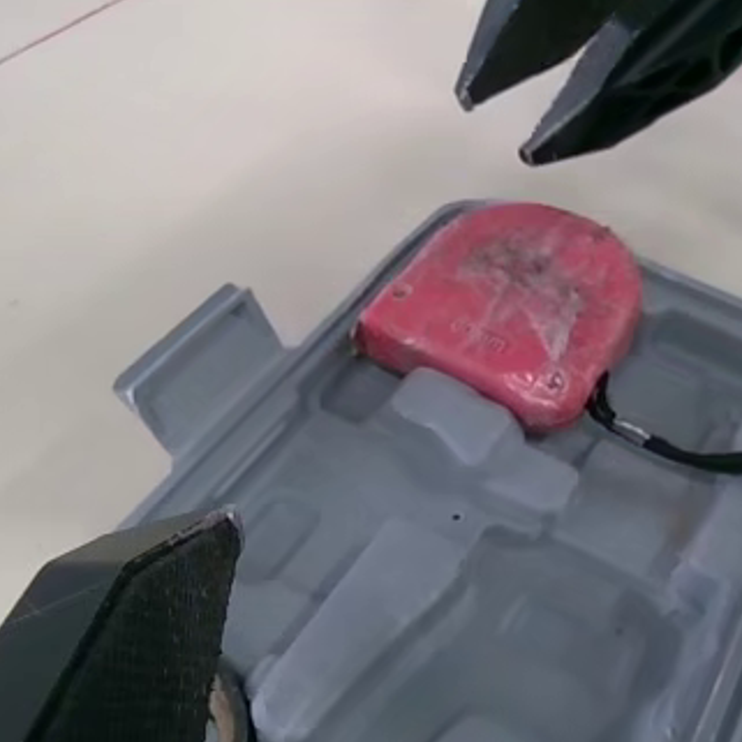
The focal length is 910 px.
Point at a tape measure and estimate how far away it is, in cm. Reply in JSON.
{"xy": [505, 320], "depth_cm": 22.4}
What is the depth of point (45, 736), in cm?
6.0
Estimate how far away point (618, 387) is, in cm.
23.6
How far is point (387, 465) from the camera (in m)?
0.21
